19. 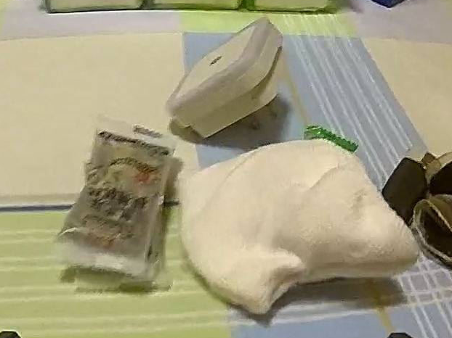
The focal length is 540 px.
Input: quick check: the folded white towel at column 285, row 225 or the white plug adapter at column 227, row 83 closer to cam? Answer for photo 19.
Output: The folded white towel
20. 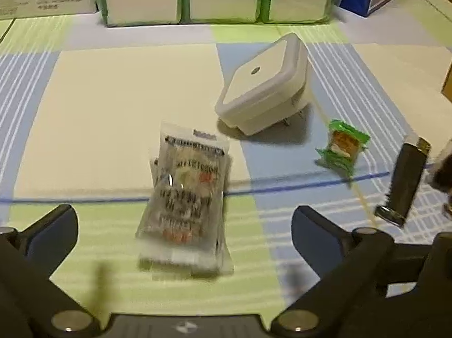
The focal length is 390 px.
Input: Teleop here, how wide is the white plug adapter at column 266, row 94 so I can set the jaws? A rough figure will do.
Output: 7 cm
